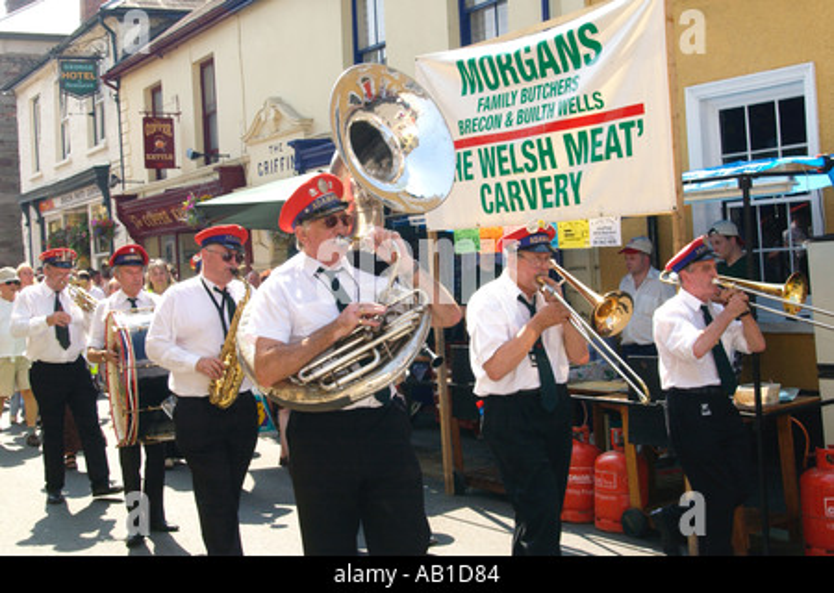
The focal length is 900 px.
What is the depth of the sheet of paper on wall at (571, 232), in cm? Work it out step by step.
Edge pixels: (556, 234), (589, 234)
True size ≈ 25.3 cm
Apparent size = 589 - 556 = 33 px
Distance from the camera = focal length · true size / apparent size = 900 · 25.3 / 33 = 690.0 cm
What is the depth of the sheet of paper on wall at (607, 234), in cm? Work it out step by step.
Edge pixels: (588, 232), (621, 232)
True size ≈ 24.9 cm
Apparent size = 621 - 588 = 33 px
Distance from the camera = focal length · true size / apparent size = 900 · 24.9 / 33 = 679.1 cm
